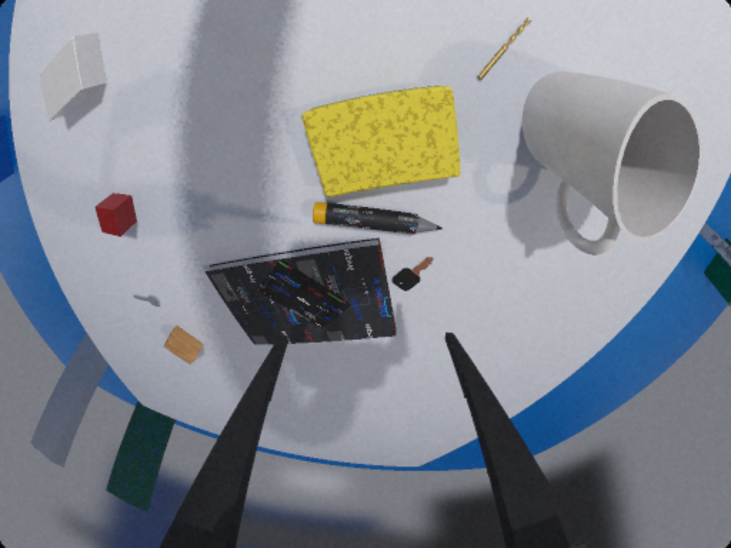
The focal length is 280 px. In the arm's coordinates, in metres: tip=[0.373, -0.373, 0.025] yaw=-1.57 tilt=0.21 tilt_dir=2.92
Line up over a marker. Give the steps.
Marker: pixel (371, 219)
Spot straight below the gripper: (371, 225)
Offset right in the image ≈ 0.001 m
Offset up in the image ≈ 0.006 m
Image right, in the arm's axes = (cos(yaw), sin(yaw)) = (cos(-1.57), sin(-1.57)) = (0.001, -1.000)
Image up, in the arm's axes = (-sin(yaw), cos(yaw)) = (1.000, 0.001)
Move = offset right × image right + offset up × image up = 0.001 × (0.001, -1.000) + 0.006 × (1.000, 0.001) = (0.006, -0.001) m
Target = tip + move = (0.373, -0.373) + (0.006, -0.001) = (0.379, -0.374) m
Length of the move = √(0.006² + (-0.001)²) = 0.006 m
Lined up before the move (within 0.02 m)? 0.006 < 0.02, so yes
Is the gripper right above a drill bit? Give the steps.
Drill bit: pixel (501, 50)
Spot straight below the gripper: (371, 225)
Offset right in the image ≈ 0.092 m
Offset up in the image ≈ 0.144 m
Image right, in the arm's axes = (cos(yaw), sin(yaw)) = (cos(-1.57), sin(-1.57)) = (0.001, -1.000)
Image up, in the arm's axes = (-sin(yaw), cos(yaw)) = (1.000, 0.001)
Move = offset right × image right + offset up × image up = 0.092 × (0.001, -1.000) + 0.144 × (1.000, 0.001) = (0.144, -0.092) m
Target = tip + move = (0.373, -0.373) + (0.144, -0.092) = (0.517, -0.465) m
Length of the move = √(0.144² + (-0.092)²) = 0.171 m
Lined up (within 0.02 m)? 0.171 ≥ 0.02, so no
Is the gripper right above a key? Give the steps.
Key: pixel (410, 276)
Spot straight below the gripper: (371, 225)
Offset right in the image ≈ 0.039 m
Offset up in the image ≈ -0.064 m
Image right, in the arm's axes = (cos(yaw), sin(yaw)) = (cos(-1.57), sin(-1.57)) = (0.001, -1.000)
Image up, in the arm's axes = (-sin(yaw), cos(yaw)) = (1.000, 0.001)
Move = offset right × image right + offset up × image up = 0.039 × (0.001, -1.000) + (-0.064) × (1.000, 0.001) = (-0.064, -0.039) m
Target = tip + move = (0.373, -0.373) + (-0.064, -0.039) = (0.309, -0.412) m
Length of the move = √((-0.064)² + (-0.039)²) = 0.075 m
Lined up (within 0.02 m)? 0.075 ≥ 0.02, so no
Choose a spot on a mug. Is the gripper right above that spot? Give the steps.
Mug: pixel (594, 143)
Spot straight below the gripper: (371, 225)
Offset right in the image ≈ 0.117 m
Offset up in the image ≈ 0.099 m
Image right, in the arm's axes = (cos(yaw), sin(yaw)) = (cos(-1.57), sin(-1.57)) = (0.001, -1.000)
Image up, in the arm's axes = (-sin(yaw), cos(yaw)) = (1.000, 0.001)
Move = offset right × image right + offset up × image up = 0.117 × (0.001, -1.000) + 0.099 × (1.000, 0.001) = (0.099, -0.117) m
Target = tip + move = (0.373, -0.373) + (0.099, -0.117) = (0.472, -0.490) m
Length of the move = √(0.099² + (-0.117)²) = 0.153 m
Lined up (within 0.02 m)? 0.153 ≥ 0.02, so no
